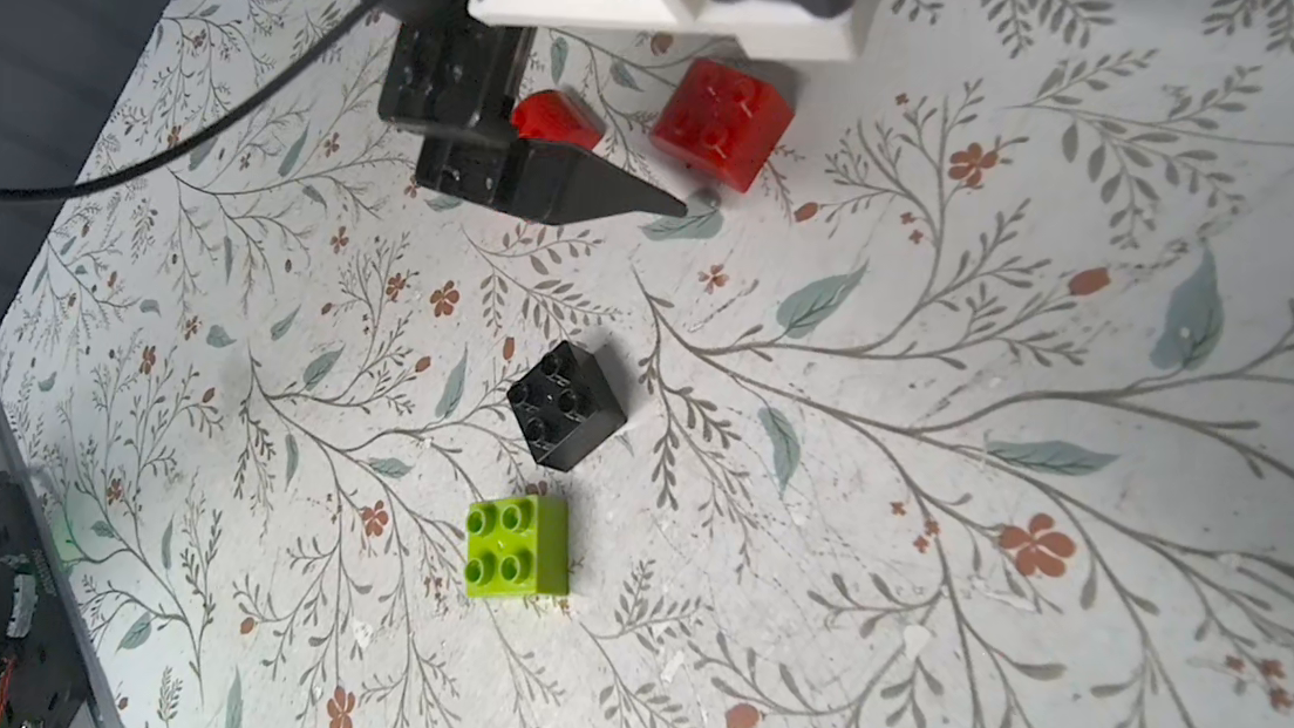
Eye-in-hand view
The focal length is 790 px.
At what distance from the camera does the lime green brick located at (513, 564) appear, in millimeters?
Close to 275mm.
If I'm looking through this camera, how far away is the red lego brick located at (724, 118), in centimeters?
It's about 27.9cm away.
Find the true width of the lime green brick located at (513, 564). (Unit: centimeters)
That'd be about 3.6cm.
